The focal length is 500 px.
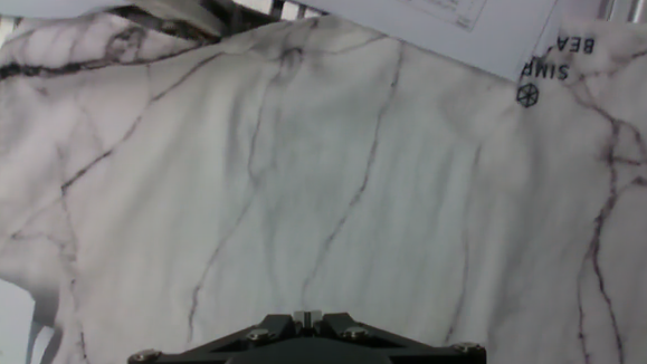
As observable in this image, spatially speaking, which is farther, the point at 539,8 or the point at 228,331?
the point at 228,331

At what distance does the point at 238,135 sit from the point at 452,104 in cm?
16.9

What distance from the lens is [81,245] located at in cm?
41.5

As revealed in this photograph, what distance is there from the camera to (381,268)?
41.0 centimetres

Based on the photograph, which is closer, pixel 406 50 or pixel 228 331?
pixel 406 50

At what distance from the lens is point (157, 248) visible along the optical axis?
16.28 inches

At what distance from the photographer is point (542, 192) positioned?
39.9 cm

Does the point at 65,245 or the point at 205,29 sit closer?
the point at 205,29

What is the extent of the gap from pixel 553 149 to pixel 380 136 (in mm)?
134

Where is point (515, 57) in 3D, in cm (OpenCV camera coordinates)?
(14.6, -9.5, 38.8)

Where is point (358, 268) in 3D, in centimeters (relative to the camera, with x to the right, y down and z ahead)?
(2.8, 7.0, 41.0)

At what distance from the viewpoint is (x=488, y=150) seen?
1.302 feet

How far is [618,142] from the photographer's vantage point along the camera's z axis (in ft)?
1.291

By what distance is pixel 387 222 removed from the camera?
40.6cm

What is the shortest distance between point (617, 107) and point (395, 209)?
0.185m

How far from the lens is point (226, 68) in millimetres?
397

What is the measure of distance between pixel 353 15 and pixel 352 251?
186mm

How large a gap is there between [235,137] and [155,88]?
74 mm

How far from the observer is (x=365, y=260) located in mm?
409

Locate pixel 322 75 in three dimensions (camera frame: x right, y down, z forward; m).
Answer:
(-0.001, -0.083, 0.394)

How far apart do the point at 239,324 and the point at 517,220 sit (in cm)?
24.0
